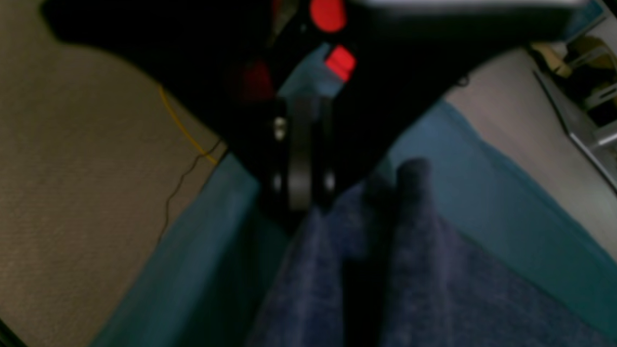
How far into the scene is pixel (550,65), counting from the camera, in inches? Around 36.9in.
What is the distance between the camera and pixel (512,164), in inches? Around 11.6in.
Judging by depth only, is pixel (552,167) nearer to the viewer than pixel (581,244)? No.
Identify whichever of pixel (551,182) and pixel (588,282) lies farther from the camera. Pixel (551,182).
